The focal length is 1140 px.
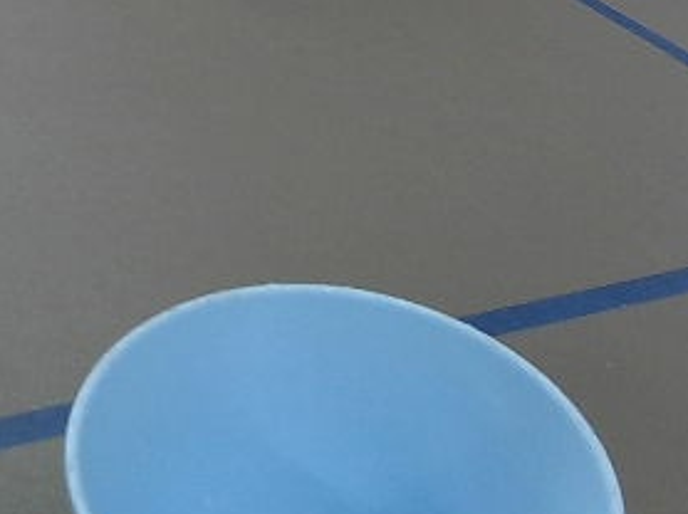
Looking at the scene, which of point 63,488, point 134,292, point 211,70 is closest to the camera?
point 63,488

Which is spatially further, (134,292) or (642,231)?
(642,231)

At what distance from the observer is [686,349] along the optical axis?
13.48 inches

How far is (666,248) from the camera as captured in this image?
1.266 ft

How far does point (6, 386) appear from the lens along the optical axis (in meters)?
0.284

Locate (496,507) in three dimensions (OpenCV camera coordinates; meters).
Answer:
(0.024, 0.041, 0.194)

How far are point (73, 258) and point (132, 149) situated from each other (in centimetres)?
6.7

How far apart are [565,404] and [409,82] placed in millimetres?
295

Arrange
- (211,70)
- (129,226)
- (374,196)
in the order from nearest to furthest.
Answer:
(129,226) < (374,196) < (211,70)

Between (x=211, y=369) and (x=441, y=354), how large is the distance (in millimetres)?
38

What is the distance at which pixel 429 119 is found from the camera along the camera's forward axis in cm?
43.7

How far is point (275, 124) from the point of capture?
0.417m

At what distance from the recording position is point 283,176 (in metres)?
0.388

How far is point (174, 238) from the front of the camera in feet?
1.144

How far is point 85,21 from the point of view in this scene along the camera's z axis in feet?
1.536

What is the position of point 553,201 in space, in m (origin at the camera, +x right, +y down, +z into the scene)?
(0.070, -0.019, 0.400)

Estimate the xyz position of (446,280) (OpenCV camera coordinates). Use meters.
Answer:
(0.030, 0.007, 0.353)

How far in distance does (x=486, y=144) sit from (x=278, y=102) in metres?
0.078

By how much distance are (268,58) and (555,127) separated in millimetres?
115

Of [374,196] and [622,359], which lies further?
[374,196]

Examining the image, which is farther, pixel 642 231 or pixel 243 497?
pixel 642 231

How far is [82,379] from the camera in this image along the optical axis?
0.954 ft

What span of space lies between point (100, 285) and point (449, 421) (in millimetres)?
154
